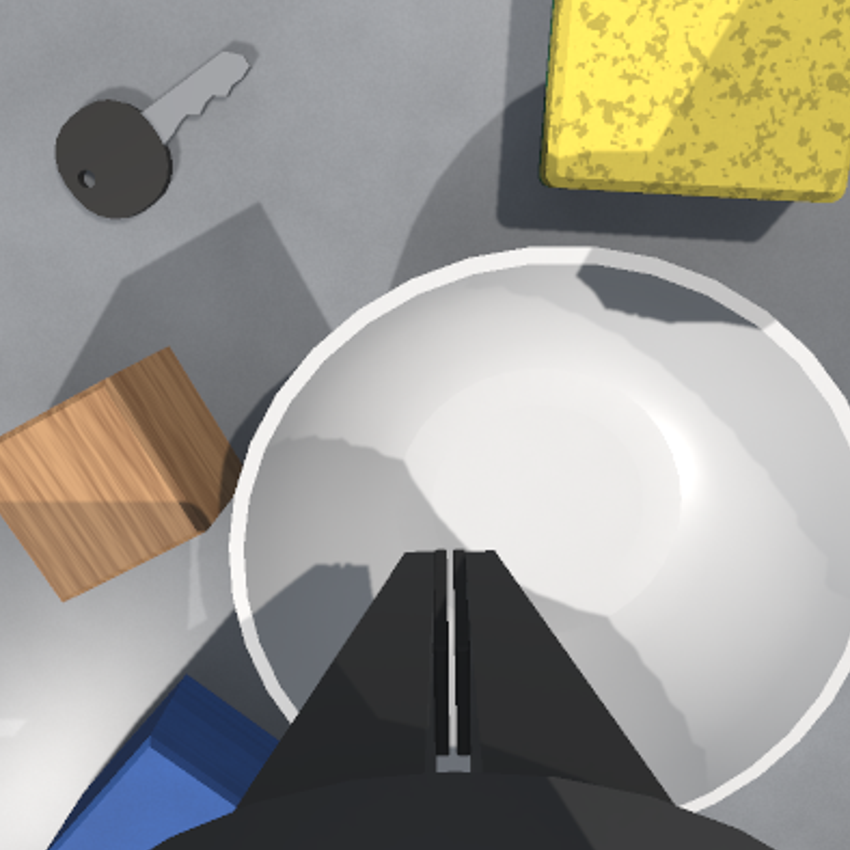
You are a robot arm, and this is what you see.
Input: Camera-to-cube at (111, 475) range?
Output: 0.17 m
Input: Estimate depth: the bowl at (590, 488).
Output: 0.20 m
Input: How far does the TCP still need to travel forward to reach the level of the sponge at (717, 5)?
Output: 0.05 m
Input: would 0.1 m of forward travel leave the gripper short of the key
Write 1 for yes and 0 for no.
Output: 0
Input: How far is it, along the gripper's heading, from the fingertips to point (143, 348)?
Output: 0.08 m
